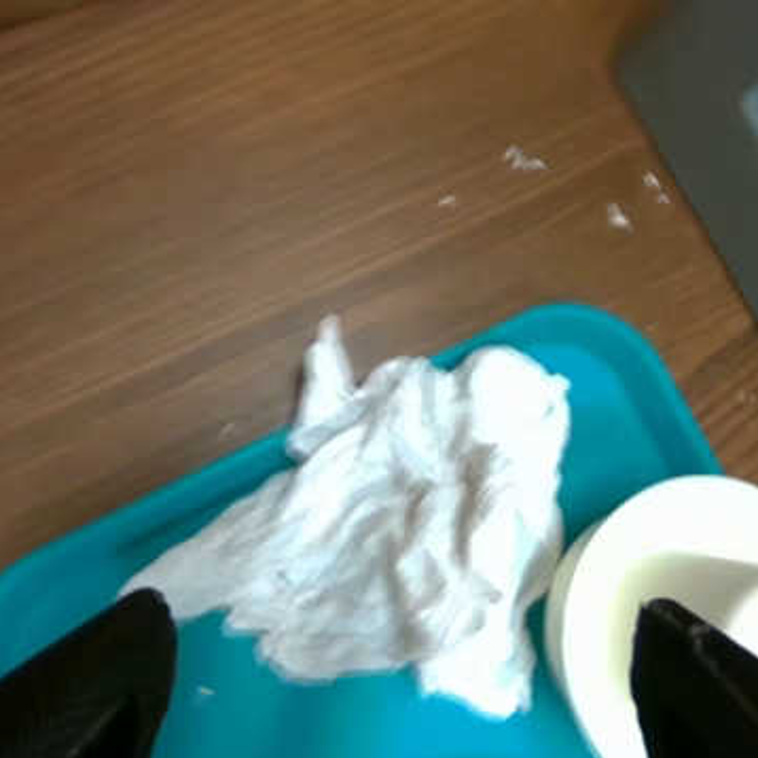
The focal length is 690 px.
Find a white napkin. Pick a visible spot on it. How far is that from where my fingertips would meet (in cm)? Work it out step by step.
Where the fingertips would meet: pixel (398, 626), depth ≈ 9.5 cm
White napkin: pixel (377, 562), depth ≈ 25.8 cm
Forward = object depth − fingertip depth = 25.8 − 9.5 = 16.3 cm
Right of the fingertips ≈ -0.9 cm
Down from the fingertips ≈ 3.3 cm
Straight-line distance = √(forward² + right² + down²) = √(16.3² + (-0.9)² + 3.3²) = 16.7 cm
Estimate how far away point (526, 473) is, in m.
0.273
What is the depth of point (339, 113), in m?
0.320
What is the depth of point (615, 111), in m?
0.353
